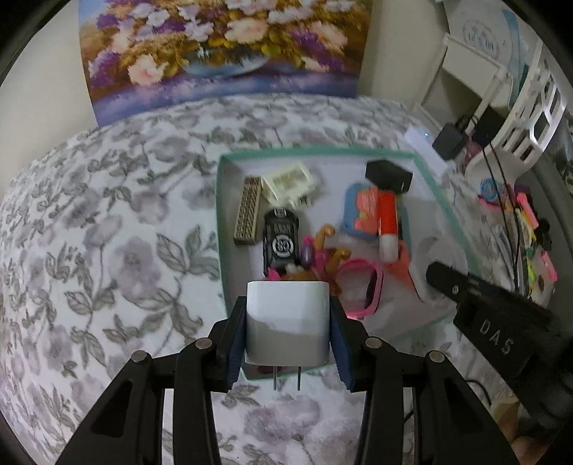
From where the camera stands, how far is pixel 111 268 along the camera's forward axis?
0.187m

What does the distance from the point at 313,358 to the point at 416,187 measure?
30.1 cm

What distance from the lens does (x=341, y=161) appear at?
27.6 cm

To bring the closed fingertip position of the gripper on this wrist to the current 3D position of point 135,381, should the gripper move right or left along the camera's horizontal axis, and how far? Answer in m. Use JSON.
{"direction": "left", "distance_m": 0.050}

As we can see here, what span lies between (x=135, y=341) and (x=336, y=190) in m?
0.276

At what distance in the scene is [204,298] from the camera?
18.9 cm

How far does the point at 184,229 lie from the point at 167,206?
4.3 centimetres

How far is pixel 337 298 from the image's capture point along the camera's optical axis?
11.0cm

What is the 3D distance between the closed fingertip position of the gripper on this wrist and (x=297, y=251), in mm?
64

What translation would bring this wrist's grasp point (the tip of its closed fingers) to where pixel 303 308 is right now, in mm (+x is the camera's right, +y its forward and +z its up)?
(9, -31, 6)

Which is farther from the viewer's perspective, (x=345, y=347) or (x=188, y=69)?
(x=188, y=69)

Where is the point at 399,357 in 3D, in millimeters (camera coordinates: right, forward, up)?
(41, 64, -41)

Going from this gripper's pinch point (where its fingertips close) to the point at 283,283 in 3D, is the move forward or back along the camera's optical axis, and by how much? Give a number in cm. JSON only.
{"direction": "back", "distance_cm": 2.6}

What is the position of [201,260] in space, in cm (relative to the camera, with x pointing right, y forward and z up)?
(-8.2, 20.5, -1.5)

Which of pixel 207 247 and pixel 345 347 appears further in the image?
pixel 207 247

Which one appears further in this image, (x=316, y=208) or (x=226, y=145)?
(x=226, y=145)

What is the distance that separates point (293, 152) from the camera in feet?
0.828

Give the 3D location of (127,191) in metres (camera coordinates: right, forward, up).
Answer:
(-0.212, 0.234, 0.073)

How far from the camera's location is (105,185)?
23.4 cm

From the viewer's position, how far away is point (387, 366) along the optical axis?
61 millimetres

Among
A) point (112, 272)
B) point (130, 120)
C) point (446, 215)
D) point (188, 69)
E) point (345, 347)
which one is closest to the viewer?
point (345, 347)

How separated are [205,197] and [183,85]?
291 millimetres

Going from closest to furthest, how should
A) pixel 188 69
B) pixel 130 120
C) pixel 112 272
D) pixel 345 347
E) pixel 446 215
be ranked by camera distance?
1. pixel 345 347
2. pixel 112 272
3. pixel 446 215
4. pixel 188 69
5. pixel 130 120

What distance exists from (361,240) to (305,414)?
0.602 ft

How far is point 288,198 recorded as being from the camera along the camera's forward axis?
220mm

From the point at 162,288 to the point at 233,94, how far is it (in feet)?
1.260

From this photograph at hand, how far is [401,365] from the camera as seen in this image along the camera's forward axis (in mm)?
60
